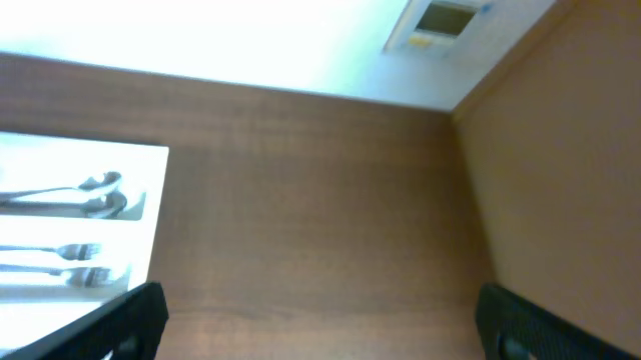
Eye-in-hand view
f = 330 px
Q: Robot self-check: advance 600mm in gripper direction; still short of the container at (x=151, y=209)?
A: no
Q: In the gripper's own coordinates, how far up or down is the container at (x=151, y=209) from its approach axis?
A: 153mm down
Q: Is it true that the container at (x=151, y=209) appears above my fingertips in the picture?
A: yes
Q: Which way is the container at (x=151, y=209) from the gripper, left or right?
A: left
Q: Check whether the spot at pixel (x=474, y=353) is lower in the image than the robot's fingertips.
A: yes
